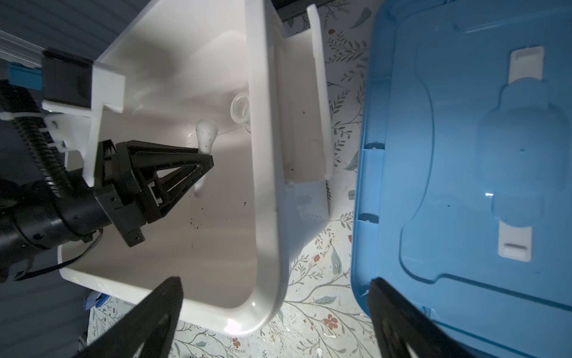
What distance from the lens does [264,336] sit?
0.935 feet

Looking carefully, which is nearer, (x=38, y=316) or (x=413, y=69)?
(x=413, y=69)

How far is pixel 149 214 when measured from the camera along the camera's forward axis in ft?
0.65

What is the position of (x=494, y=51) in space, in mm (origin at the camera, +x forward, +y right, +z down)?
(180, 197, -103)

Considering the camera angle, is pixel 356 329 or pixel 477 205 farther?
pixel 356 329

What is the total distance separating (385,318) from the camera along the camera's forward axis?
83mm

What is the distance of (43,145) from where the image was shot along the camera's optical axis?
0.529 feet

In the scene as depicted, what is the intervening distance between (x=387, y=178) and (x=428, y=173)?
0.04m

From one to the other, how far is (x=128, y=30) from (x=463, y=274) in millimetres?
378

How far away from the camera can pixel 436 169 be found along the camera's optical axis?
19.5 centimetres

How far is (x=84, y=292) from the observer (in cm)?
62.0

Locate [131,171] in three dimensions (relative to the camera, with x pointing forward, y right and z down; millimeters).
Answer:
(173, -123, -2)

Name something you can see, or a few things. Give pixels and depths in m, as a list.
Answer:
- white storage bin [263,155]: 0.100 m

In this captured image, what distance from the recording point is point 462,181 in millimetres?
184

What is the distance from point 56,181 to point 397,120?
0.32m

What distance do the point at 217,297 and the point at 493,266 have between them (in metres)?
0.22

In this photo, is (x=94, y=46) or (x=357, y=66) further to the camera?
(x=94, y=46)

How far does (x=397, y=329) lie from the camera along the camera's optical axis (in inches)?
2.99
